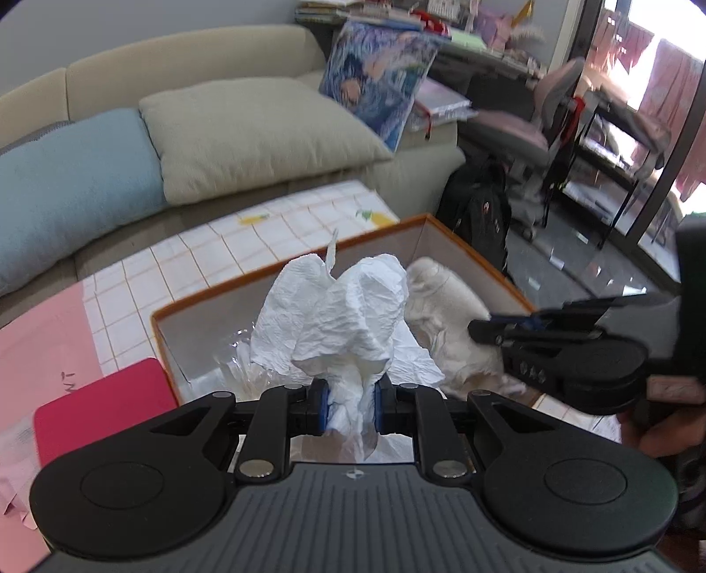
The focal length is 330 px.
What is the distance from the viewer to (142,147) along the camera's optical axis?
428 mm

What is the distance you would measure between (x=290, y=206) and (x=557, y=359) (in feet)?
1.503

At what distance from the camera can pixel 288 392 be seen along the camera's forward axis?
9.7 centimetres

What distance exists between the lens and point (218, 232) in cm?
43.8

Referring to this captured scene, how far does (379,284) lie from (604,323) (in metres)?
0.121

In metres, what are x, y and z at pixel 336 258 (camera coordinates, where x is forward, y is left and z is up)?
(0.298, 0.017, 0.034)

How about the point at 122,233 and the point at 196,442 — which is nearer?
the point at 196,442

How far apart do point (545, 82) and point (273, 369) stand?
1533 millimetres

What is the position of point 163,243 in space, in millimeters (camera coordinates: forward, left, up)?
(408, 271, 74)

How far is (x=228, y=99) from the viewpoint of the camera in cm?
53.5

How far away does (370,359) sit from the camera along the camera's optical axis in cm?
12.0

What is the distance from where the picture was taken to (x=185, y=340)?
24.6 centimetres

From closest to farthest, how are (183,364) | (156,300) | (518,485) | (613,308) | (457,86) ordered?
(518,485)
(613,308)
(183,364)
(156,300)
(457,86)

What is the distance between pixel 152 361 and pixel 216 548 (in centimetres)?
18.1

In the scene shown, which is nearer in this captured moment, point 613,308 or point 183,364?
point 613,308

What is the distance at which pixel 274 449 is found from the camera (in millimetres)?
67

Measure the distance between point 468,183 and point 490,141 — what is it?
1.839 ft

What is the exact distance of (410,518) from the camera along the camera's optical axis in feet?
0.154

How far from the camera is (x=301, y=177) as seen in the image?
551 millimetres

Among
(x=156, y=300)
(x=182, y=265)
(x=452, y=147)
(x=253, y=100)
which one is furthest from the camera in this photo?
(x=452, y=147)

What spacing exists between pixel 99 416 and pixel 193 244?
312 mm

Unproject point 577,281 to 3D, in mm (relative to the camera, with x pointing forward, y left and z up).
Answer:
(1215, -980, 62)

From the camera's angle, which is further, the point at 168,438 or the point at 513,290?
the point at 513,290
